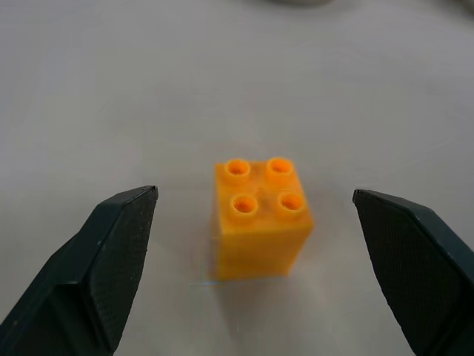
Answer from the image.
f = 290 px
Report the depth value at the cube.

Approximately 10.7cm.

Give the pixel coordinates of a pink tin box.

Not visible.

